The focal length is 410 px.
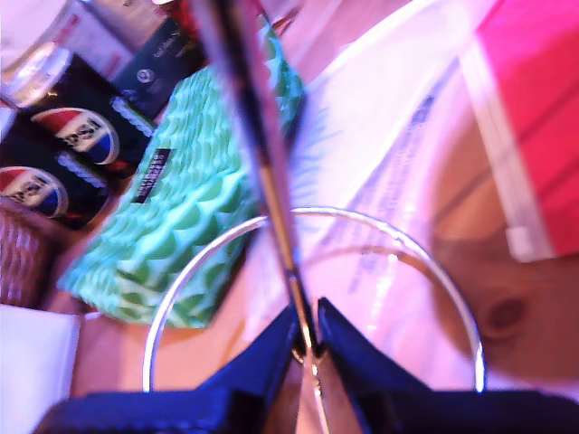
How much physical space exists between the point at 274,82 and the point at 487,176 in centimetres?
14.2

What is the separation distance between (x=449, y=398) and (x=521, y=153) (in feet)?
0.568

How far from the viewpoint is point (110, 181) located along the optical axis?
37.8cm

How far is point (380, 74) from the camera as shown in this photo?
27.2 centimetres

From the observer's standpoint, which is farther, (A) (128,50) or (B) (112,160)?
(A) (128,50)

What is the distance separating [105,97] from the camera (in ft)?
1.106

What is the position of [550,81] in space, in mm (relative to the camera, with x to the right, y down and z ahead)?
(128, -70, 206)

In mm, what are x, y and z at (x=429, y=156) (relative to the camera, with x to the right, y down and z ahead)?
(72, -35, 222)

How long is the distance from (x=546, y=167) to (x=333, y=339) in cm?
14.4

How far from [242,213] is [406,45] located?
0.158 m

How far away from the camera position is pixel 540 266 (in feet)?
0.549

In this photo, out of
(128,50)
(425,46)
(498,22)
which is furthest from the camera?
(128,50)

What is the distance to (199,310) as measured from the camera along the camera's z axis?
24.0 centimetres

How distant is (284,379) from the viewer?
9.2cm

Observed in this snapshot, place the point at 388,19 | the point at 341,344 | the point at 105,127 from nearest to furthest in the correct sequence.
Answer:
the point at 341,344 < the point at 388,19 < the point at 105,127

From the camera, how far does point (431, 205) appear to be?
0.677 feet

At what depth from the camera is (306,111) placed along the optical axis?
11.61 inches

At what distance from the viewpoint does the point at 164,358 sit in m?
0.252

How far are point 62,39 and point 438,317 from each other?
0.372 meters

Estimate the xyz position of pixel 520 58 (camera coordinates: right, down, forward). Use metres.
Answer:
(0.122, -0.089, 0.222)

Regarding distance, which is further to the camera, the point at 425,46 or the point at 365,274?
the point at 425,46

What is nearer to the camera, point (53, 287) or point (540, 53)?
point (540, 53)

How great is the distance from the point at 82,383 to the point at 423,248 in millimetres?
244
